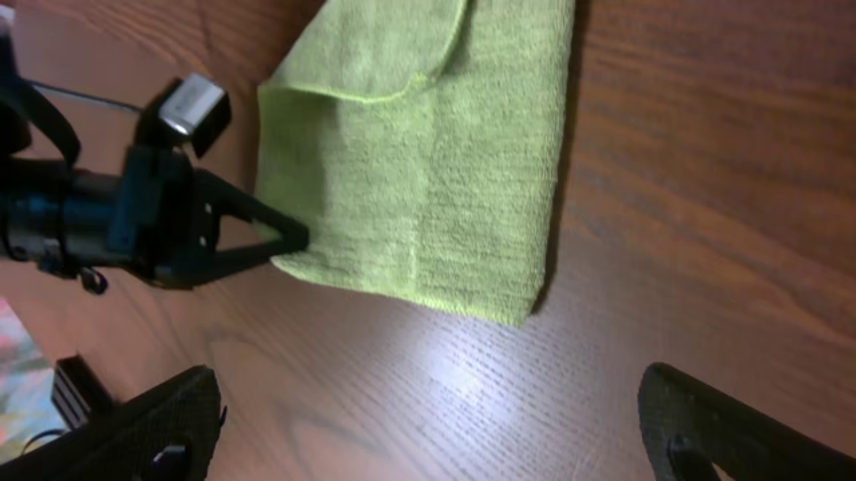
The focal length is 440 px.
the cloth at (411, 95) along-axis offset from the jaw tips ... 194 mm
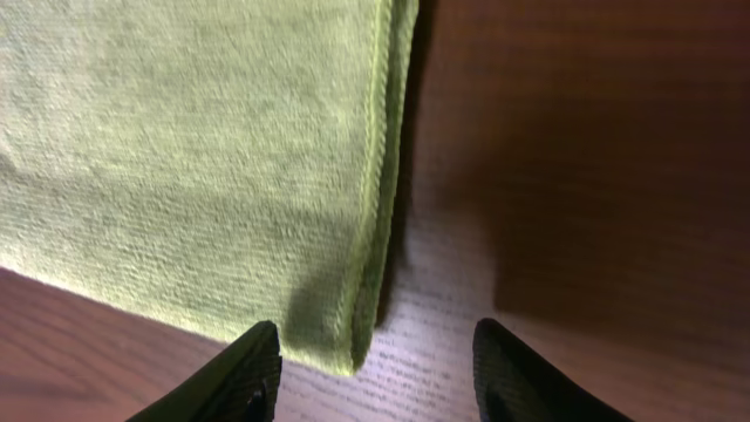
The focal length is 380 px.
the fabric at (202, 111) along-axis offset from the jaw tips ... 50 mm
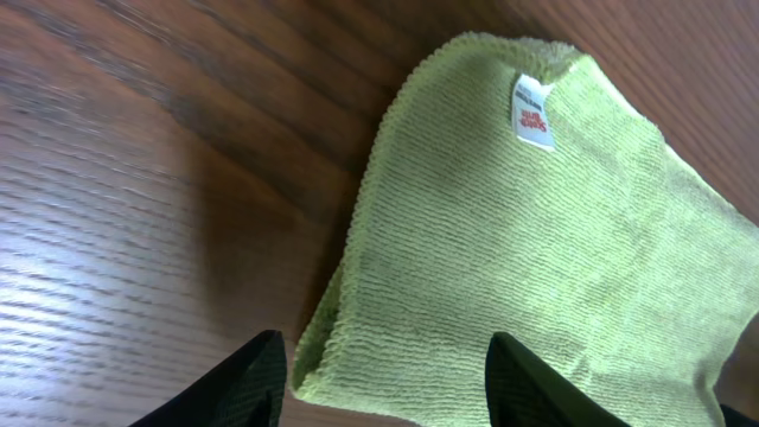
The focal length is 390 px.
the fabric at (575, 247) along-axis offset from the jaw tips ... 78 mm
